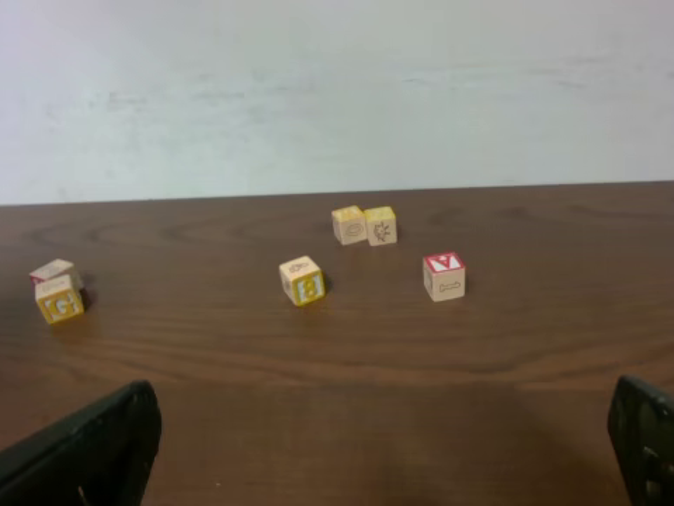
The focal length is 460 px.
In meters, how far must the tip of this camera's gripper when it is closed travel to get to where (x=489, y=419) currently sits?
0.221

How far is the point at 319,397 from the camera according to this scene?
0.320 metres

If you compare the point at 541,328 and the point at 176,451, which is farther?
the point at 541,328

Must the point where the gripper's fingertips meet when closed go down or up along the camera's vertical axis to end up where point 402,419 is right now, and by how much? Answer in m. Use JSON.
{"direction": "down", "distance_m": 0.074}

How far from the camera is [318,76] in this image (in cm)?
53.9

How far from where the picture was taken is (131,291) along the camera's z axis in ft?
1.551

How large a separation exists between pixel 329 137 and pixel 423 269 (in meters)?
0.233

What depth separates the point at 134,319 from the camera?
1.407 feet

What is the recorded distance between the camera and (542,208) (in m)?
0.512

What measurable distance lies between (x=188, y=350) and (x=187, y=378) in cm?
3.2

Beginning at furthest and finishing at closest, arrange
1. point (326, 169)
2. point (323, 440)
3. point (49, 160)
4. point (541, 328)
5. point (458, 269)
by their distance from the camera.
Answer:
point (49, 160) → point (326, 169) → point (458, 269) → point (541, 328) → point (323, 440)

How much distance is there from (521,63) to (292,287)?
1.154ft

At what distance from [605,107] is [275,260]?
409 millimetres

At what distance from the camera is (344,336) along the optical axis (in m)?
0.370

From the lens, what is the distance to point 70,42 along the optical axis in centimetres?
58.0

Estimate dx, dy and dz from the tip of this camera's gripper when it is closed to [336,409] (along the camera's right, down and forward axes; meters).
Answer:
(-0.008, 0.071, 0.214)

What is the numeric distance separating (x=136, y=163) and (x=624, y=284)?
61.1cm

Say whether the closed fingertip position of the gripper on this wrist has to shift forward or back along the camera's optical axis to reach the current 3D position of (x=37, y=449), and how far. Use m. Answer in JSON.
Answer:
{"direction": "back", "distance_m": 0.023}

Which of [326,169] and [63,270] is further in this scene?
[326,169]

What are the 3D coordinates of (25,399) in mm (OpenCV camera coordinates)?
(-231, 110, 358)

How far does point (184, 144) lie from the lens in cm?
62.0

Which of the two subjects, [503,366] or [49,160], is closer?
[503,366]

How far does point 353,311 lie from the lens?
15.64 inches

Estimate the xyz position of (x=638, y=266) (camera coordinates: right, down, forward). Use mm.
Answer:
(276, 12, 394)

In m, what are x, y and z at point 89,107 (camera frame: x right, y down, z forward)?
(-0.323, -0.190, 0.620)

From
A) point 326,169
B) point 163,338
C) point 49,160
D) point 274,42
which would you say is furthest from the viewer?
point 49,160

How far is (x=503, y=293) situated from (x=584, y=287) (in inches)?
2.78
